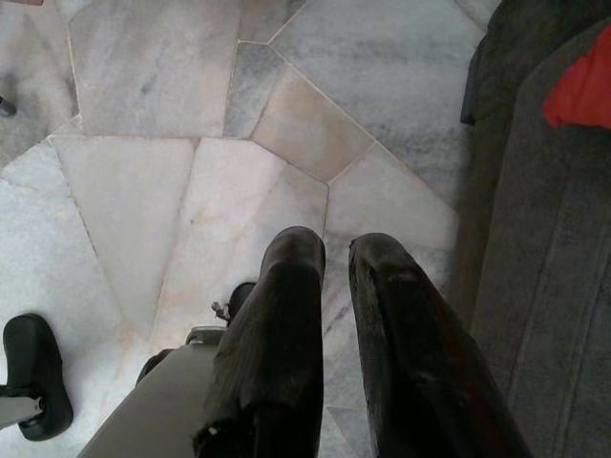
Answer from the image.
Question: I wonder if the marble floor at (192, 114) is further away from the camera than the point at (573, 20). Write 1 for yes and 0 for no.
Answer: 1

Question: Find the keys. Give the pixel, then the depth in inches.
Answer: This photo doesn't show any keys.

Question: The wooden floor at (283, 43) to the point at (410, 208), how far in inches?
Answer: I don't see a wooden floor.

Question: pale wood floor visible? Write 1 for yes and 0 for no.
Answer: 0

